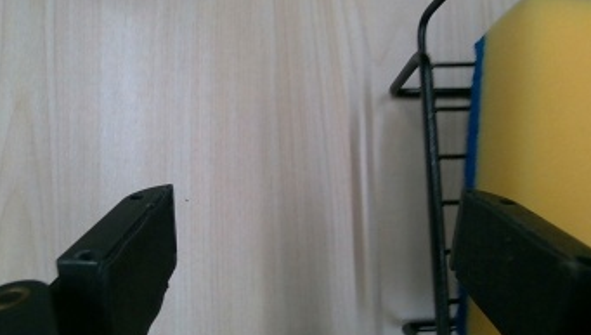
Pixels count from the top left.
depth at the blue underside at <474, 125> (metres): 0.141
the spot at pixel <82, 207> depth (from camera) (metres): 0.165
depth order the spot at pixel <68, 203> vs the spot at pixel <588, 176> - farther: spot at pixel <68, 203>
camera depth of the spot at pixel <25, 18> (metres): 0.174
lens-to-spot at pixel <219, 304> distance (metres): 0.165
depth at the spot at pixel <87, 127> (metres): 0.170
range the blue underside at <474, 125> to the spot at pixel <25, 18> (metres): 0.205
